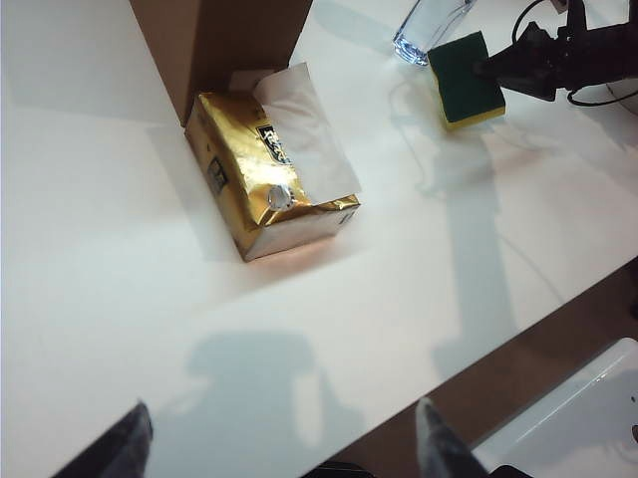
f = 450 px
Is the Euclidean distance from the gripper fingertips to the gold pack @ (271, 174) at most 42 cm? yep
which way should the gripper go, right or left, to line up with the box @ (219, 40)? left
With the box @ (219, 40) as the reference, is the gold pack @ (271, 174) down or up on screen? down
